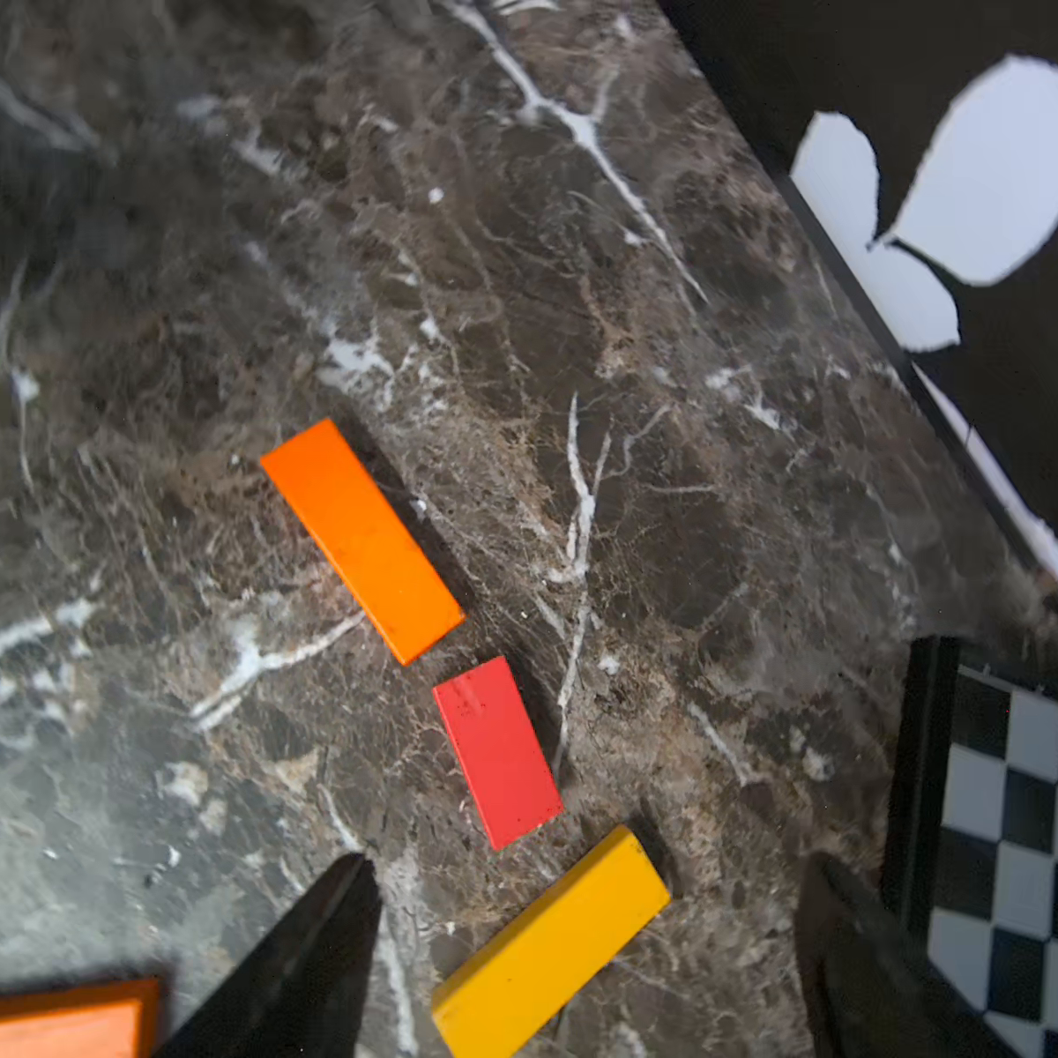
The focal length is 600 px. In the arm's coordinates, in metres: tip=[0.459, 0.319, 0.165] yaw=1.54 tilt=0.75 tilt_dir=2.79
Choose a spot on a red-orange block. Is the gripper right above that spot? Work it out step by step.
Red-orange block: pixel (485, 718)
Where the gripper would land: (478, 776)
Offset right in the image ≈ 0.001 m
Offset up in the image ≈ 0.020 m
Image right, in the arm's axes = (cos(yaw), sin(yaw)) = (cos(1.54), sin(1.54)) = (0.031, 1.000)
Image up, in the arm's axes = (-sin(yaw), cos(yaw)) = (-1.000, 0.031)
Move = offset right * image right + offset up * image up = 0.001 * (0.031, 1.000) + 0.020 * (-1.000, 0.031) = (-0.020, 0.002) m
New position = tip + move = (0.459, 0.319) + (-0.020, 0.002) = (0.439, 0.321) m
Distance to move = sqrt((-0.020)^2 + 0.002^2) = 0.02010 m
Lined up (within 0.02 m)? 0.02010 >= 0.02, so no
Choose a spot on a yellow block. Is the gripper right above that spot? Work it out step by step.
Yellow block: pixel (532, 967)
Where the gripper would land: (478, 776)
Offset right in the image ≈ 0.023 m
Offset up in the image ≈ -0.062 m
Image right, in the arm's axes = (cos(yaw), sin(yaw)) = (cos(1.54), sin(1.54)) = (0.031, 1.000)
Image up, in the arm's axes = (-sin(yaw), cos(yaw)) = (-1.000, 0.031)
Move = offset right * image right + offset up * image up = 0.023 * (0.031, 1.000) + (-0.062) * (-1.000, 0.031) = (0.063, 0.021) m
New position = tip + move = (0.459, 0.319) + (0.063, 0.021) = (0.522, 0.340) m
Distance to move = sqrt(0.063^2 + 0.021^2) = 0.066 m
Lined up (within 0.02 m)? 0.066 >= 0.02, so no
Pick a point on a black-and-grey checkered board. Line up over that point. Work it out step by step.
Black-and-grey checkered board: pixel (1043, 920)
Where the gripper would land: (478, 776)
Offset right in the image ≈ 0.252 m
Offset up in the image ≈ -0.060 m
Image right, in the arm's axes = (cos(yaw), sin(yaw)) = (cos(1.54), sin(1.54)) = (0.031, 1.000)
Image up, in the arm's axes = (-sin(yaw), cos(yaw)) = (-1.000, 0.031)
Move = offset right * image right + offset up * image up = 0.252 * (0.031, 1.000) + (-0.060) * (-1.000, 0.031) = (0.068, 0.250) m
New position = tip + move = (0.459, 0.319) + (0.068, 0.250) = (0.527, 0.569) m
Distance to move = sqrt(0.068^2 + 0.250^2) = 0.259 m
Already lined up (within 0.02 m)? 0.259 >= 0.02, so no
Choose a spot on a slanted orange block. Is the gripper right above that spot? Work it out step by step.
Slanted orange block: pixel (315, 468)
Where the gripper would land: (478, 776)
Offset right in the image ≈ -0.066 m
Offset up in the image ≈ 0.104 m
Image right, in the arm's axes = (cos(yaw), sin(yaw)) = (cos(1.54), sin(1.54)) = (0.031, 1.000)
Image up, in the arm's axes = (-sin(yaw), cos(yaw)) = (-1.000, 0.031)
Move = offset right * image right + offset up * image up = -0.066 * (0.031, 1.000) + 0.104 * (-1.000, 0.031) = (-0.106, -0.063) m
New position = tip + move = (0.459, 0.319) + (-0.106, -0.063) = (0.353, 0.256) m
Distance to move = sqrt((-0.106)^2 + (-0.063)^2) = 0.123 m
Lined up (within 0.02 m)? 0.123 >= 0.02, so no
